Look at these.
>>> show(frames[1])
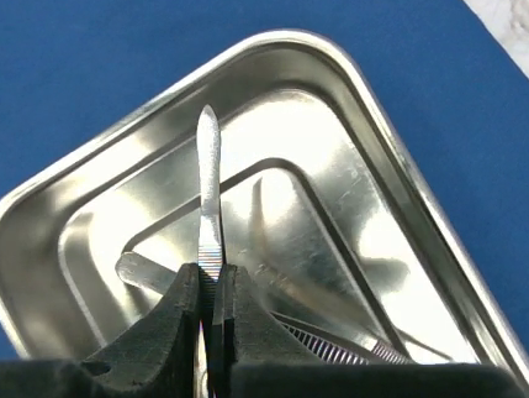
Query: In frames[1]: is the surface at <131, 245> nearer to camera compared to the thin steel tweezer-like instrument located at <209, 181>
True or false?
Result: false
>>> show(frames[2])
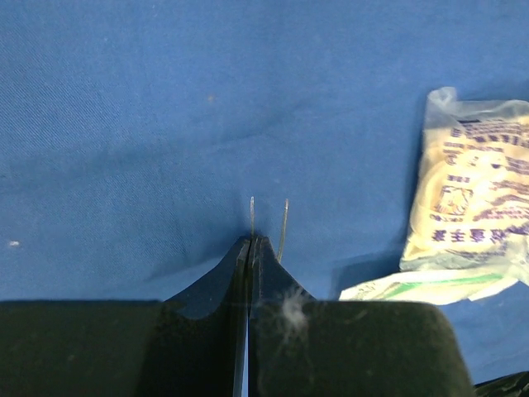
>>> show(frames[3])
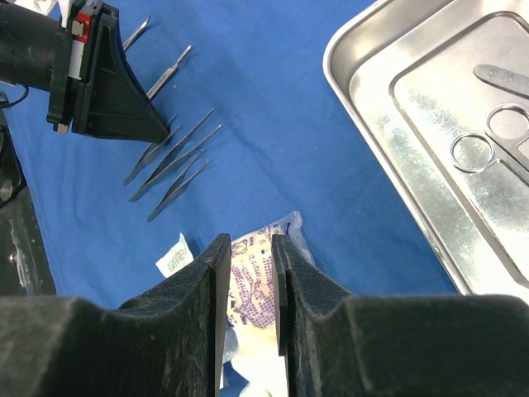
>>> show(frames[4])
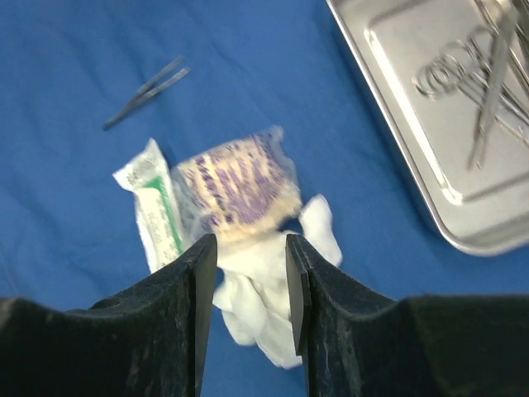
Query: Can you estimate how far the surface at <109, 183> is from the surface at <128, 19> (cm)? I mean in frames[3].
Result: 20.5 cm
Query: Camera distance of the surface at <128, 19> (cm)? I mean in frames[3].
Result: 39.6 cm
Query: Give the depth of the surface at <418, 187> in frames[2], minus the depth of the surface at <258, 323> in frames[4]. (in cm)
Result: -6.2 cm
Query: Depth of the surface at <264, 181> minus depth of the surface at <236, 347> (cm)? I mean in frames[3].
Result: 4.2 cm
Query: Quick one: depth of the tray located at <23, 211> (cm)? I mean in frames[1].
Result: 18.5 cm
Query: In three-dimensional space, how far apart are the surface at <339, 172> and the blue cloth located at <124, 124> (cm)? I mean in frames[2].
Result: 10.0 cm
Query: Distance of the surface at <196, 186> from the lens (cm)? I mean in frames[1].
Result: 21.1 cm
